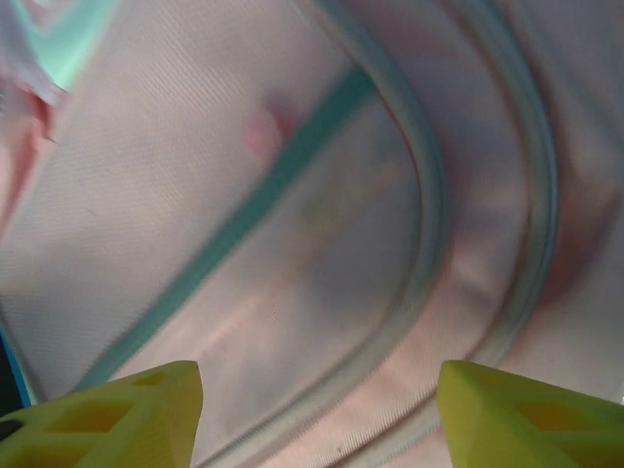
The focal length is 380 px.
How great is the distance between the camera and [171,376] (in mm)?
81

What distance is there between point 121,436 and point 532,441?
0.208ft

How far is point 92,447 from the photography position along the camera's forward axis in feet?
0.19

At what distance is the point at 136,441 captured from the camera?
0.205ft

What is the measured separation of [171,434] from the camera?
76 millimetres

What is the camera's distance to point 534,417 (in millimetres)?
70

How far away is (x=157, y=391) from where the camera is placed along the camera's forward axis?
0.07 metres

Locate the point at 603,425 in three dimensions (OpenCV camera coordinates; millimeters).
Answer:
(47, 30, 61)

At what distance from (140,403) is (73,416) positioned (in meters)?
0.01

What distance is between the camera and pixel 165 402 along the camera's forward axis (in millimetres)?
73

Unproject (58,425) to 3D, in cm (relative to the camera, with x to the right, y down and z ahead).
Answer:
(-4.4, 3.2, 6.4)

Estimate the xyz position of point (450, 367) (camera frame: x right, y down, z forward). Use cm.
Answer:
(3.1, 2.9, 8.6)

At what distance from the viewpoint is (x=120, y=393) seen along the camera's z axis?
7.3 centimetres

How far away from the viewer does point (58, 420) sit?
0.214 ft
